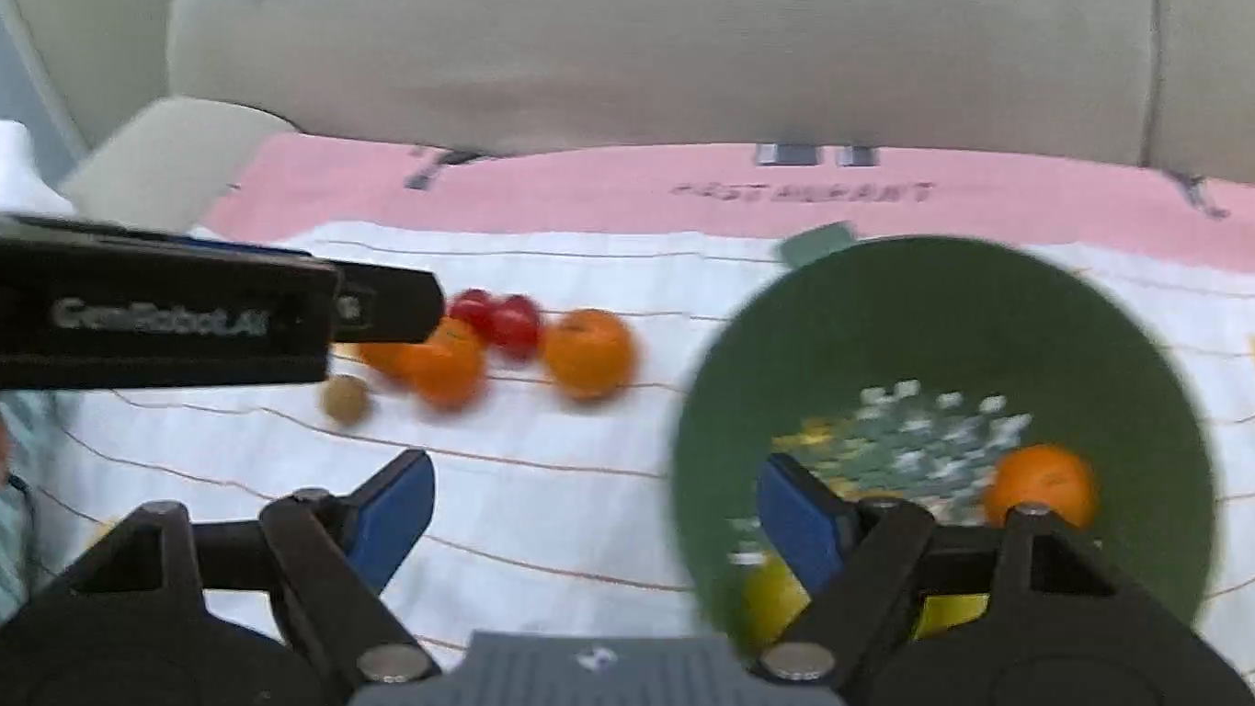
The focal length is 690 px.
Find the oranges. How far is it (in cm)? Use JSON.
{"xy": [588, 354], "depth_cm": 31.8}
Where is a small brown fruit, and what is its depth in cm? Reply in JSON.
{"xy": [347, 400], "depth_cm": 34.4}
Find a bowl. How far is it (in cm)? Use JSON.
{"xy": [931, 308], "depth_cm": 26.5}
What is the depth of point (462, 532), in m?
0.293
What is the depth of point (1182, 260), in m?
0.319
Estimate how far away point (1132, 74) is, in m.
0.374
